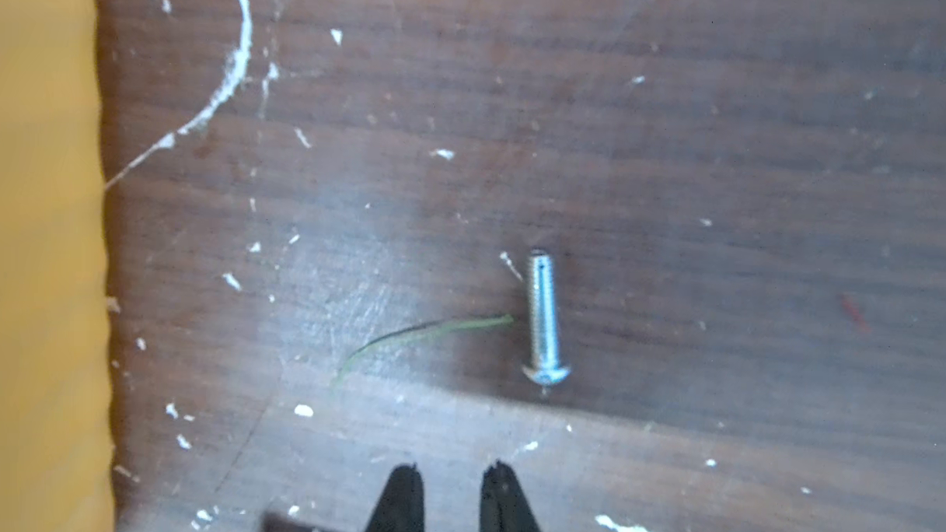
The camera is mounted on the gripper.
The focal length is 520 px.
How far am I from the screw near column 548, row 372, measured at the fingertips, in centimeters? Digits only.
3.2
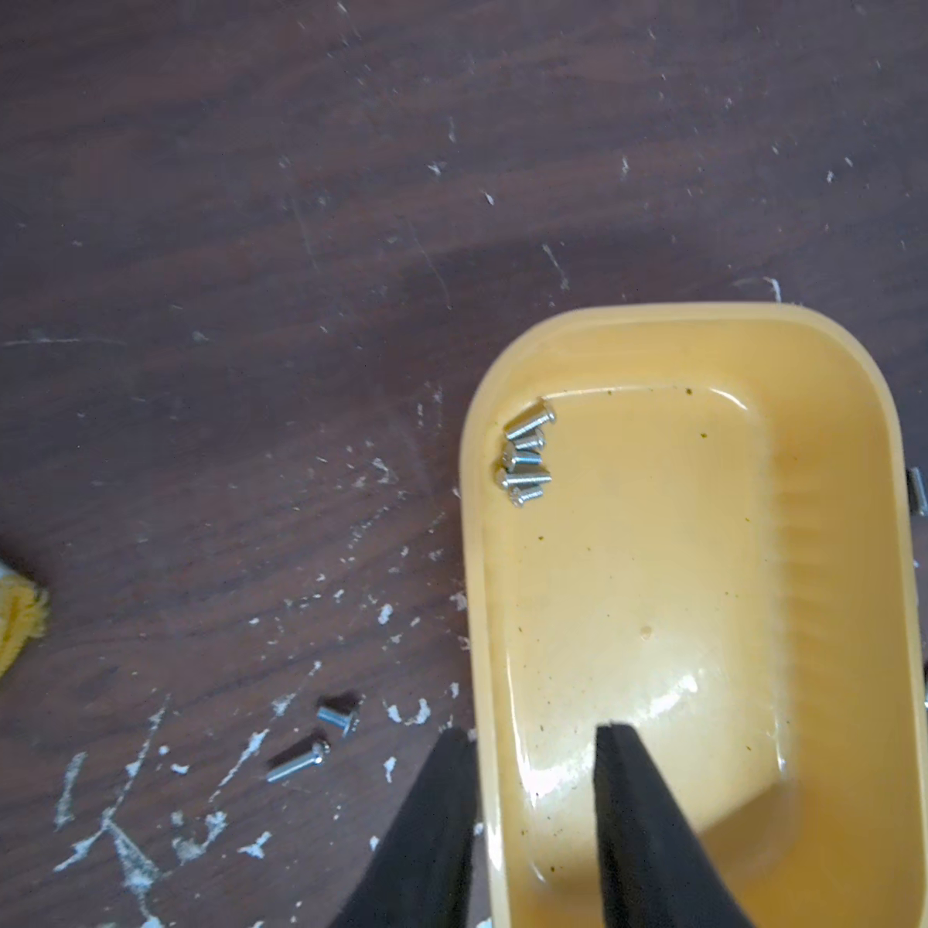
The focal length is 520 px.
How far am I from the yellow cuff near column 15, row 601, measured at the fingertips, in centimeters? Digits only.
20.2
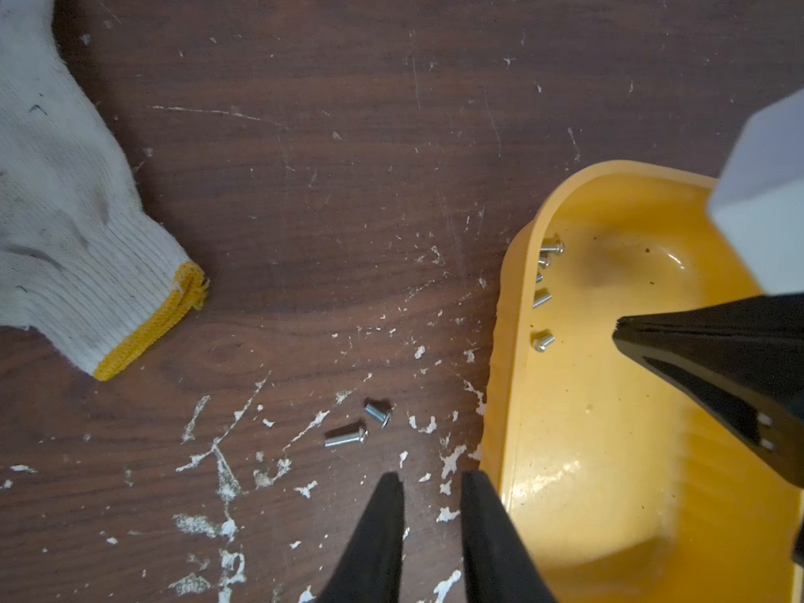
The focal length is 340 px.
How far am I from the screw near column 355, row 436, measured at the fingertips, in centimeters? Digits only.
10.9
